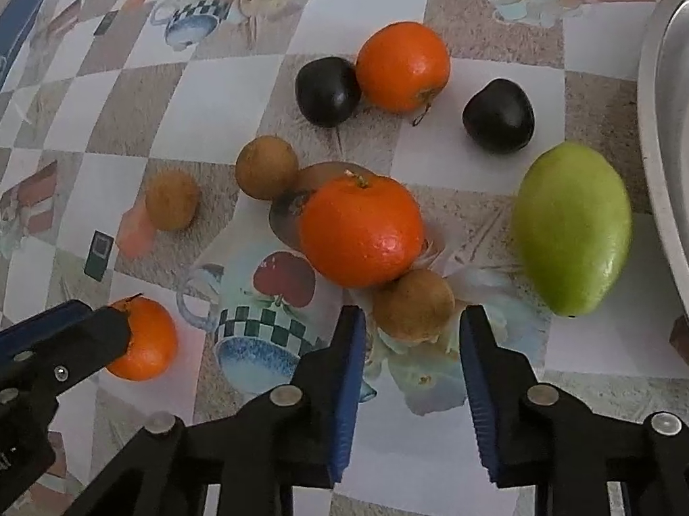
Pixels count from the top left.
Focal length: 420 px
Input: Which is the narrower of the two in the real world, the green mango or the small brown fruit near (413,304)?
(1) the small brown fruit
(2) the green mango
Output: 1
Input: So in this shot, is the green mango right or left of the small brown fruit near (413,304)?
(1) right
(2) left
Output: 1
